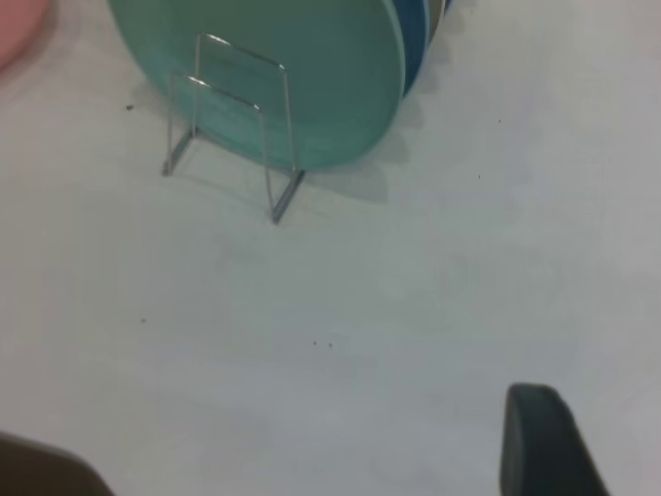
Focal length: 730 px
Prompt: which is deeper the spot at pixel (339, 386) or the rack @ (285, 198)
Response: the rack @ (285, 198)

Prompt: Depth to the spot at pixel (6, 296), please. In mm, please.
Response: roughly 455 millimeters

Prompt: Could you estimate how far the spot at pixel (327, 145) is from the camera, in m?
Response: roughly 0.488 meters

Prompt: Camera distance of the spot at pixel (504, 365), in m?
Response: roughly 0.458 meters

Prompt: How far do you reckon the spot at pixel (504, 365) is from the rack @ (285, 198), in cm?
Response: roughly 18.4 centimeters

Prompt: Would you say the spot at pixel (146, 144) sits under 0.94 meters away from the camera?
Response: yes

